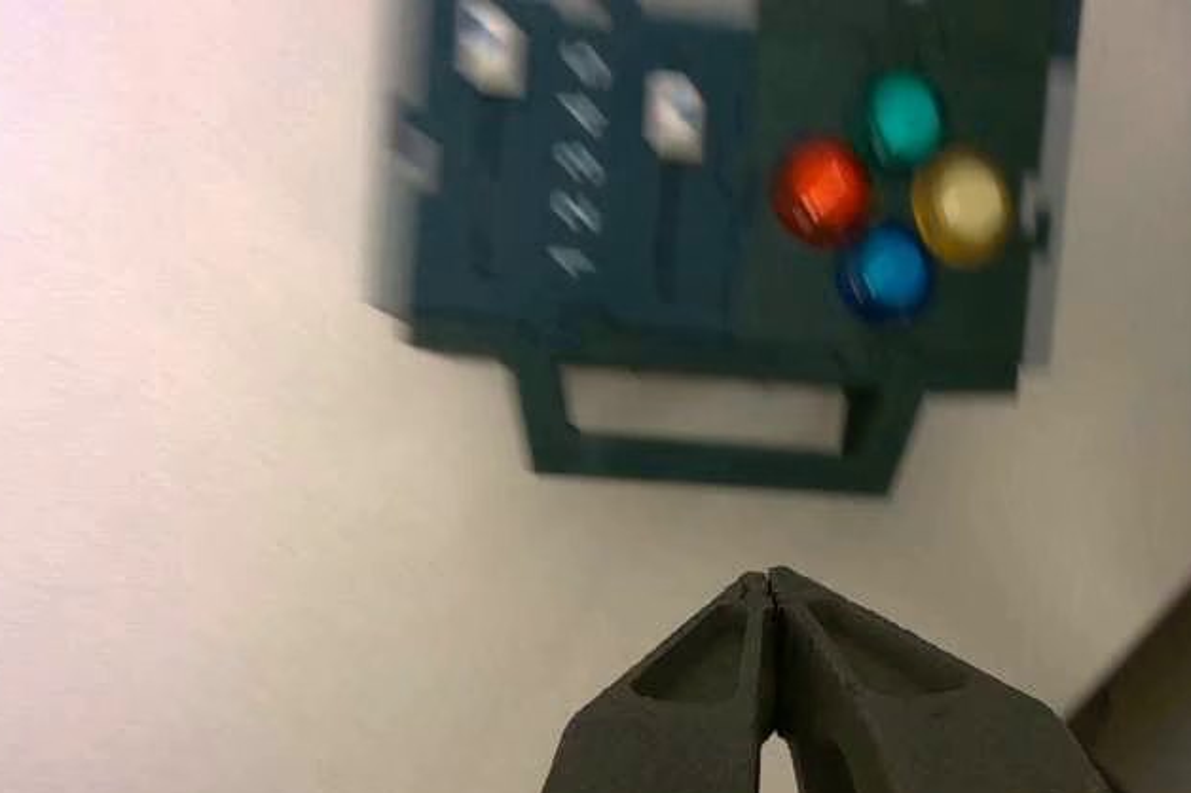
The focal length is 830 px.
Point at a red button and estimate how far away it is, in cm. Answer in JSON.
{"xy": [820, 184], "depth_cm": 25.3}
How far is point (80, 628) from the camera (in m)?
0.327
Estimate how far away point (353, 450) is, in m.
0.335
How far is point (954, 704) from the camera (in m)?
0.084
